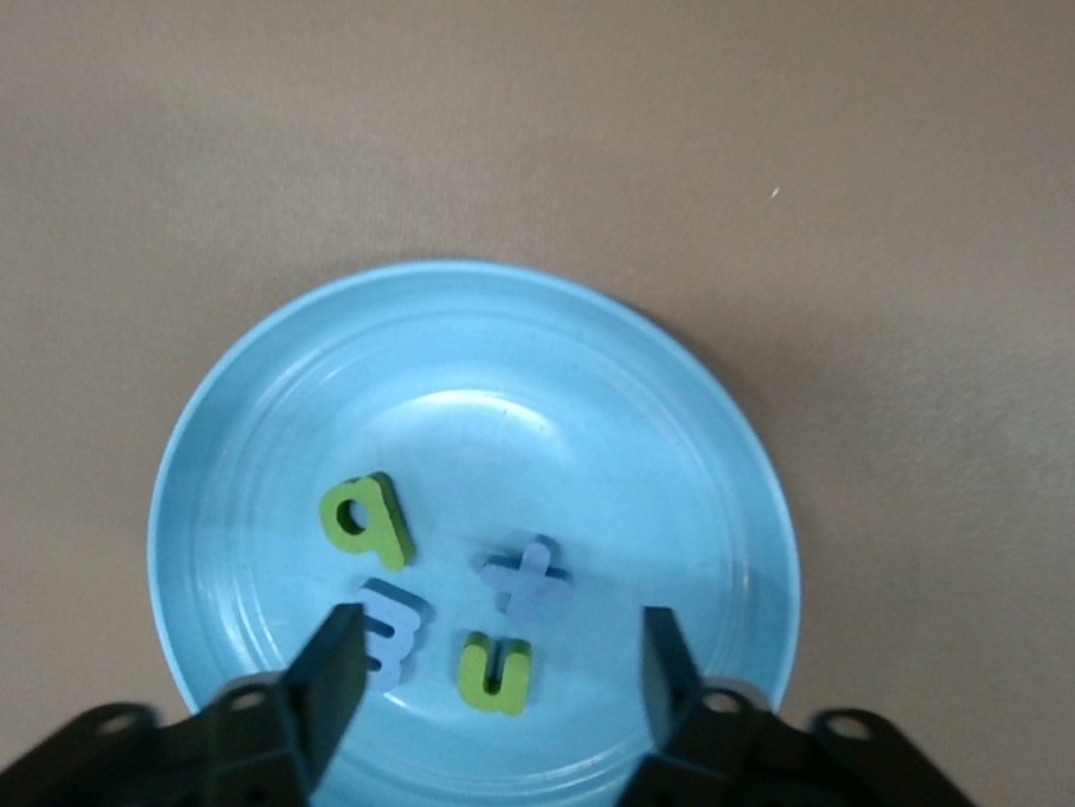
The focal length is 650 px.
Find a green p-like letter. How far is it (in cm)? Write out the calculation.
Pixel: (367, 518)
Endpoints: (330, 540), (402, 514)
Span in the image = sqrt((402 - 330)**2 + (540 - 514)**2) = 77 px
True span ~ 2.5 cm
Depth = focal length * true span / span in the image = 650 * 2.5 / 77 = 21.1 cm
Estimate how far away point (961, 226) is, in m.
0.186
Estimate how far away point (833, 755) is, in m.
0.097
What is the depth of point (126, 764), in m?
0.098
